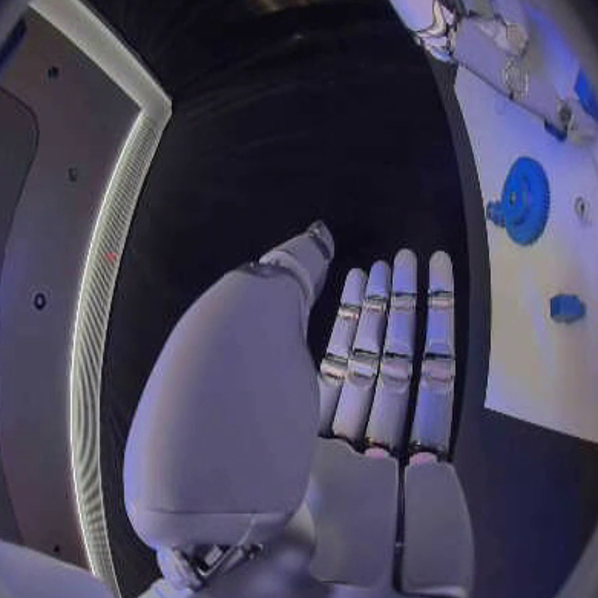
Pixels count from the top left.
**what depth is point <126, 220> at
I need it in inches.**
Measured from the camera, point <126, 220> is 37.8 inches away.

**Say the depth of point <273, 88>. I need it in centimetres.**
In camera coordinates, point <273, 88> has a depth of 88.4 centimetres.

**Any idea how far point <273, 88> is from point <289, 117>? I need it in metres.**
The straight-line distance between point <273, 88> and point <289, 117> is 0.301 metres.

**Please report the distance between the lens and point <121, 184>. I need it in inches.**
The distance from the camera to point <121, 184> is 37.0 inches.

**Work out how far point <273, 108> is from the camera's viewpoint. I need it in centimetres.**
Measured from the camera, point <273, 108> is 82.6 centimetres away.

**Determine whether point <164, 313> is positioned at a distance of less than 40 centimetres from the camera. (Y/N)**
N

